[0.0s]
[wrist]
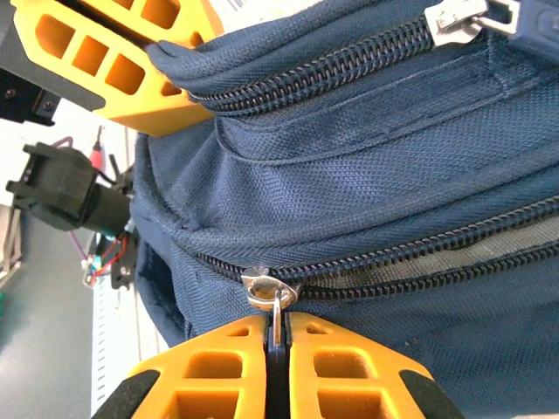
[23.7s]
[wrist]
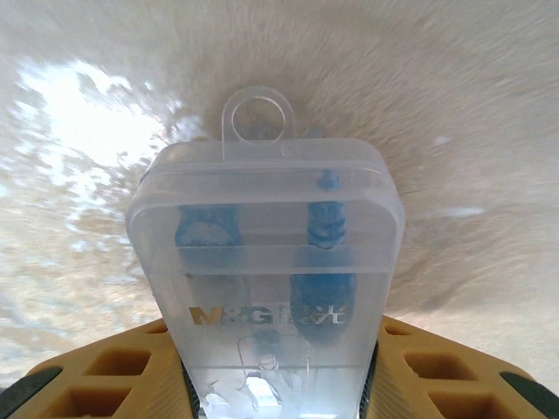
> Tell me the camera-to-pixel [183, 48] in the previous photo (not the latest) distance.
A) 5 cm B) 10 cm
B
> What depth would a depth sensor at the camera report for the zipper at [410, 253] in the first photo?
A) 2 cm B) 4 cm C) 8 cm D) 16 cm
C
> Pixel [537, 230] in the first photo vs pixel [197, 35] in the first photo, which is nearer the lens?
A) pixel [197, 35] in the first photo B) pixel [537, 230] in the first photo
B
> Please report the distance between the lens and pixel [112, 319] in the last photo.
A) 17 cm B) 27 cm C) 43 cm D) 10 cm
D
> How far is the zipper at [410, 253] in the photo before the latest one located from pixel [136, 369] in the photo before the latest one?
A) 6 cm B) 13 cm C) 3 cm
A
